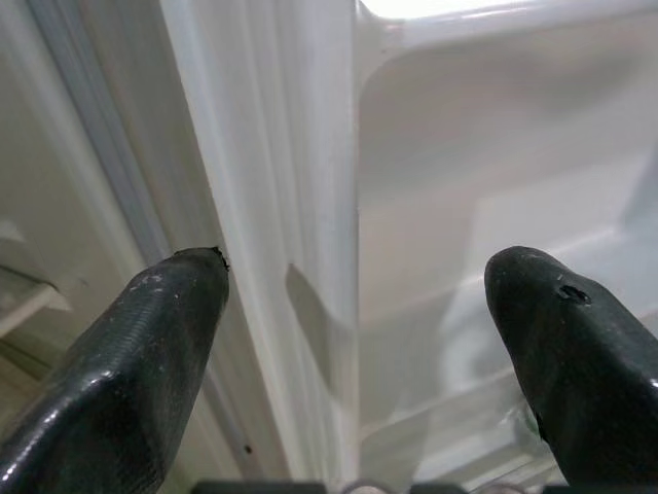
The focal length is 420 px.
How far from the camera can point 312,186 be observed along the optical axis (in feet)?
0.386

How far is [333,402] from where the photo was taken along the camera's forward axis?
19.9 cm

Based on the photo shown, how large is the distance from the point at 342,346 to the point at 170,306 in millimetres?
109

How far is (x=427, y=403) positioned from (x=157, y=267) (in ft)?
0.715

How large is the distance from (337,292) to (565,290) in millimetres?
79

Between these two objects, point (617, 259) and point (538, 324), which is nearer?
point (538, 324)

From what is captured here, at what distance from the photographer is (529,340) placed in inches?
3.28

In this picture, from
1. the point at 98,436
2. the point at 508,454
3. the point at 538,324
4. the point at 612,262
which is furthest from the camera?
the point at 508,454

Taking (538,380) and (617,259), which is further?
(617,259)

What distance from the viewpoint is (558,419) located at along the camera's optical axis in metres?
0.073

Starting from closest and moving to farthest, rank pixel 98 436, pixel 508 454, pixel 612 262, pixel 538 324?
pixel 98 436 < pixel 538 324 < pixel 612 262 < pixel 508 454

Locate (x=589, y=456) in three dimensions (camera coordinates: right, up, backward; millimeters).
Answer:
(41, -33, -66)

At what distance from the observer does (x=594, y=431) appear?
0.213 ft

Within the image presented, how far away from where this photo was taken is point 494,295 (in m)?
0.100

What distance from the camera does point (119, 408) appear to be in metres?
0.058

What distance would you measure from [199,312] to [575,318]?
0.067 metres

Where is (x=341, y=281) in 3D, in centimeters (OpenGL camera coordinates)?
(0.3, -1.2, -13.9)

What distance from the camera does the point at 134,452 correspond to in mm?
63

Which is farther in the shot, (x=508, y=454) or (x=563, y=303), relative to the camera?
(x=508, y=454)

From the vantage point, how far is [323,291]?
0.469ft

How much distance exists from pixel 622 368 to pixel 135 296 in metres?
0.076

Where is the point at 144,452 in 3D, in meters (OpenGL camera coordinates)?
(-0.029, -0.032, -0.065)

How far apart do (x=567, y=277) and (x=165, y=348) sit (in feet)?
0.233
